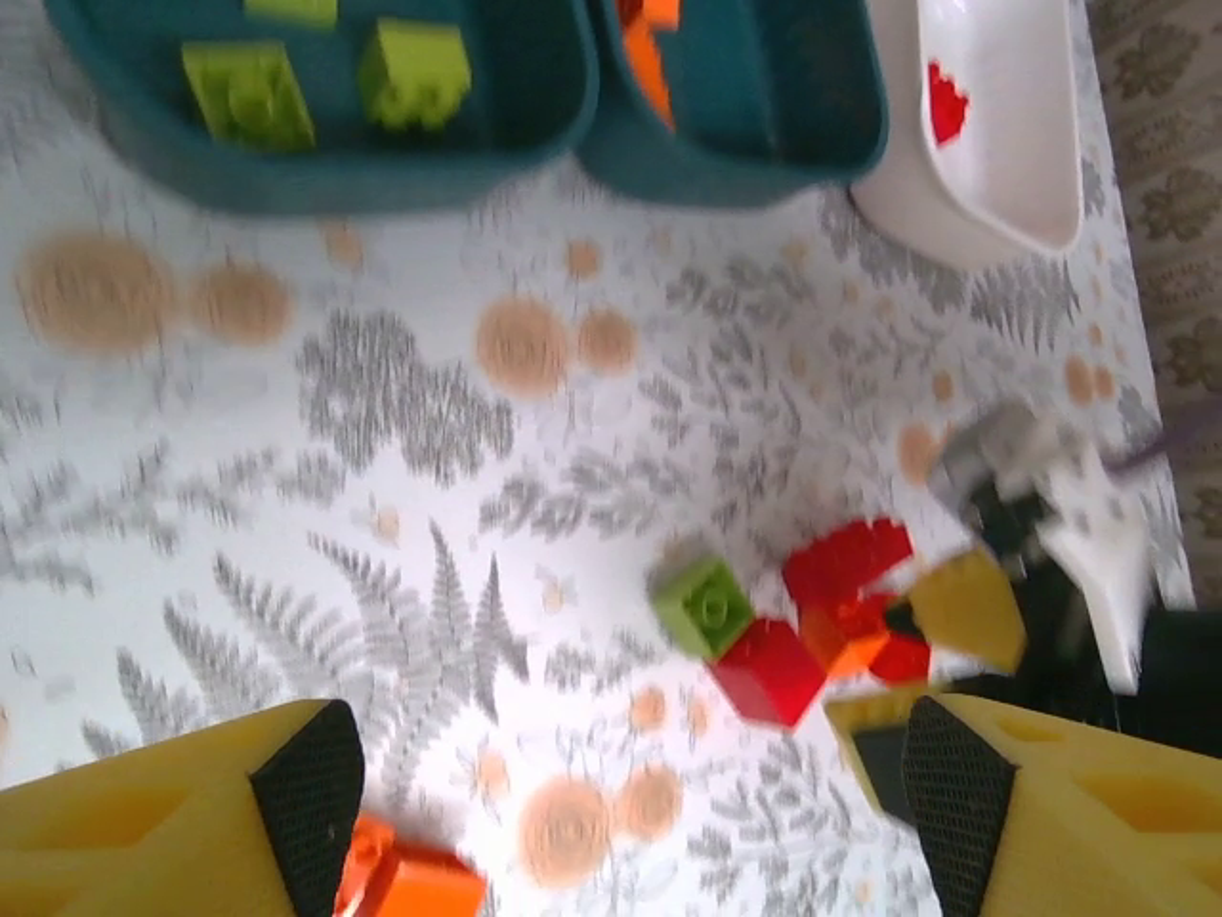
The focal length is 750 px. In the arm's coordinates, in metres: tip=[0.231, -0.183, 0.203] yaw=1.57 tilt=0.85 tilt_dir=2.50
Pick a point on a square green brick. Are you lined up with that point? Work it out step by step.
Square green brick: pixel (701, 606)
Where the gripper would land, going straight down: (311, 658)
Offset right in the picture ≈ 0.151 m
Offset up in the picture ≈ 0.016 m
Picture right, in the arm's axes = (cos(yaw), sin(yaw)) = (cos(1.57), sin(1.57)) = (0.001, 1.000)
Picture up, in the arm's axes = (-sin(yaw), cos(yaw)) = (-1.000, 0.001)
Move = offset right × picture right + offset up × picture up = 0.151 × (0.001, 1.000) + 0.016 × (-1.000, 0.001) = (-0.016, 0.151) m
New position = tip + move = (0.231, -0.183) + (-0.016, 0.151) = (0.215, -0.032) m
Length of the move = √((-0.016)² + 0.151²) = 0.152 m
Lined up (within 0.02 m)? 0.152 ≥ 0.02, so no
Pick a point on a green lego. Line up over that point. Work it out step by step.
Green lego: pixel (413, 77)
Where the gripper would land, going straight down: (311, 658)
Offset right in the picture ≈ 0.013 m
Offset up in the picture ≈ 0.202 m
Picture right, in the arm's axes = (cos(yaw), sin(yaw)) = (cos(1.57), sin(1.57)) = (0.001, 1.000)
Picture up, in the arm's axes = (-sin(yaw), cos(yaw)) = (-1.000, 0.001)
Move = offset right × picture right + offset up × picture up = 0.013 × (0.001, 1.000) + 0.202 × (-1.000, 0.001) = (-0.202, 0.013) m
New position = tip + move = (0.231, -0.183) + (-0.202, 0.013) = (0.029, -0.170) m
Length of the move = √((-0.202)² + 0.013²) = 0.202 m
Lined up before moving (within 0.02 m)? 0.202 ≥ 0.02, so no
